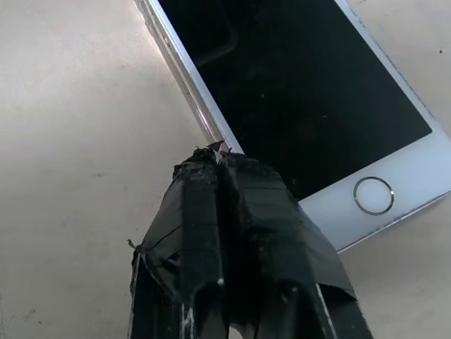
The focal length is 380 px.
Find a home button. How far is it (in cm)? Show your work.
Position in the image: (372, 194)
Edges: (353, 195), (393, 195)
Apparent span = 393 − 353 = 40 px
Real span ≈ 1.1 cm
Distance from the camera = focal length × real span / apparent span = 380 × 1.1 / 40 = 10.5 cm
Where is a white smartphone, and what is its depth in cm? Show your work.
Position in the image: (283, 74)
Edges: (207, 136), (360, 22)
Apparent span = √((360 − 207)² + (136 − 22)²) = 191 px
Real span ≈ 5.8 cm
Distance from the camera = focal length × real span / apparent span = 380 × 5.8 / 191 = 11.5 cm
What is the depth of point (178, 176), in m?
0.083
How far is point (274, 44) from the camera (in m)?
0.115
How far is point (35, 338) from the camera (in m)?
0.108
